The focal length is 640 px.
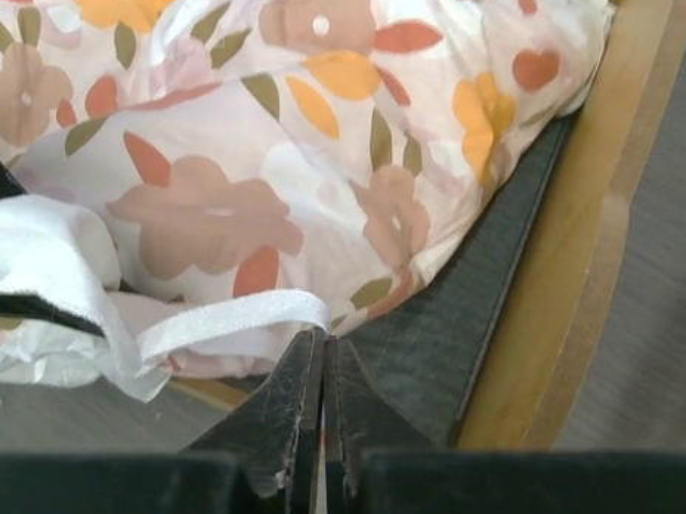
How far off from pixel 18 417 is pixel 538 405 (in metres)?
0.389

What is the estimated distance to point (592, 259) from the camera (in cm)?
20.1

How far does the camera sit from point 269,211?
0.275m

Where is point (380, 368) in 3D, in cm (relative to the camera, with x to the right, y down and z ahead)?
(2.2, 6.5, 37.2)

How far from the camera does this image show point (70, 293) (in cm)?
16.1

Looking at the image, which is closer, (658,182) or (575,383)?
(575,383)

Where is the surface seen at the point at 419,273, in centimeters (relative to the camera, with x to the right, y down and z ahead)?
(3.9, 0.9, 33.2)

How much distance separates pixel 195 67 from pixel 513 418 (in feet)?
0.834

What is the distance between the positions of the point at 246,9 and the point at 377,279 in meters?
0.171

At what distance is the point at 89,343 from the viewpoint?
0.287 m

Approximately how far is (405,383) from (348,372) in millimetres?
259

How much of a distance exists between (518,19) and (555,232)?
0.496 feet

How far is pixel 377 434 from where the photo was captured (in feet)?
0.279

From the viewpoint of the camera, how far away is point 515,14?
1.245 feet

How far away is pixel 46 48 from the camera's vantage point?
395 millimetres

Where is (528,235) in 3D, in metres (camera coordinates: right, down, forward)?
(0.119, -0.014, 0.414)

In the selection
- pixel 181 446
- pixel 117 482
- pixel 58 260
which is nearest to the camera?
pixel 117 482

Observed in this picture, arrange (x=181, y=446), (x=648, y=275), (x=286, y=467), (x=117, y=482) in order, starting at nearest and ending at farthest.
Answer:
(x=117, y=482) → (x=286, y=467) → (x=181, y=446) → (x=648, y=275)

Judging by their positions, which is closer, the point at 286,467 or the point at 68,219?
the point at 286,467

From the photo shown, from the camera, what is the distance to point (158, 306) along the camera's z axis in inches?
7.59

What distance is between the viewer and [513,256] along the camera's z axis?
1.296ft

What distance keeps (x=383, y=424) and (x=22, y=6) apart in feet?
1.395
